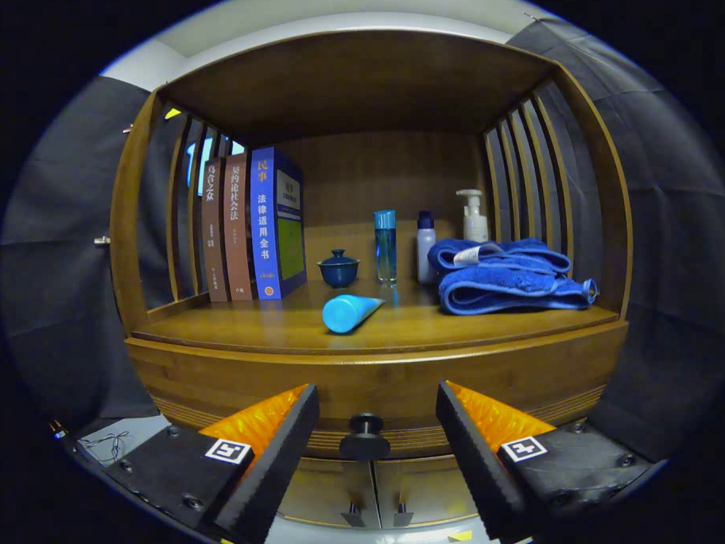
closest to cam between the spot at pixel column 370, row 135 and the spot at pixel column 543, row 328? The spot at pixel column 543, row 328, by the look of it.
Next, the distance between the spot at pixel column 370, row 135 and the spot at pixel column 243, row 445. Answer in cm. About 59.6 cm.
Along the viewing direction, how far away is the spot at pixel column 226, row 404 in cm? Somewhere near 18.4 cm.
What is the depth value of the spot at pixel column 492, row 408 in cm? About 9.5 cm.
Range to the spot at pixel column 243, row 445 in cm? Its depth is about 6.4 cm.
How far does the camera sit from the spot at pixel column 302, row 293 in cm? It's roughly 41.0 cm from the lens.
